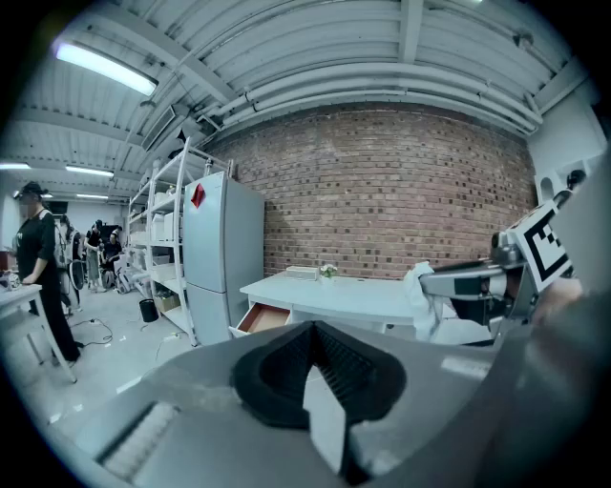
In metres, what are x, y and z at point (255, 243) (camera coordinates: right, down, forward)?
(-0.470, -0.029, 1.220)

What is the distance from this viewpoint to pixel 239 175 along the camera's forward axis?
4.836 feet

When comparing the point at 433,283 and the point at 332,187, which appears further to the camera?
the point at 332,187

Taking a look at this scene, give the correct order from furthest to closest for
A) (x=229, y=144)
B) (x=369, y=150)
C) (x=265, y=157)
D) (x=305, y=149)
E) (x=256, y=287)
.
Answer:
(x=229, y=144)
(x=265, y=157)
(x=305, y=149)
(x=369, y=150)
(x=256, y=287)

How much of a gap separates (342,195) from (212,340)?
163.9 centimetres

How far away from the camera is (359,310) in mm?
632

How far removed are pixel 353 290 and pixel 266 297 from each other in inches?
21.11

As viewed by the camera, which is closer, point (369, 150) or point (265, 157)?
point (369, 150)

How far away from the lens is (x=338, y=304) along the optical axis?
27.33 inches

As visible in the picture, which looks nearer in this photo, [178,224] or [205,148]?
[178,224]

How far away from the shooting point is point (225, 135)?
1.54m

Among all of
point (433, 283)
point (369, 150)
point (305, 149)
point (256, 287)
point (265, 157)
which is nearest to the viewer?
point (433, 283)

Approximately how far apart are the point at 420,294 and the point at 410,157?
4.374 ft

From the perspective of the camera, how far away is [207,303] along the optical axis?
35.69 inches

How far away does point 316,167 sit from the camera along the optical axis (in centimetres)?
119.8

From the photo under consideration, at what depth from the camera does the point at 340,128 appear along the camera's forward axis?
110.3 cm

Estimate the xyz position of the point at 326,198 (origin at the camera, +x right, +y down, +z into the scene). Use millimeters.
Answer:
(154, -413, 1189)

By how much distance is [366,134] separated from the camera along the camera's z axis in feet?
3.41

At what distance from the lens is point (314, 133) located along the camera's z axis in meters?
1.18

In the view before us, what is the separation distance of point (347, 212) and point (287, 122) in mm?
1199

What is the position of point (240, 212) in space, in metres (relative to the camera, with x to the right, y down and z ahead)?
(-0.521, -0.264, 1.014)

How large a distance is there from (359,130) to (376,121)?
193mm

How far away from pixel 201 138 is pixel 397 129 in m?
2.44
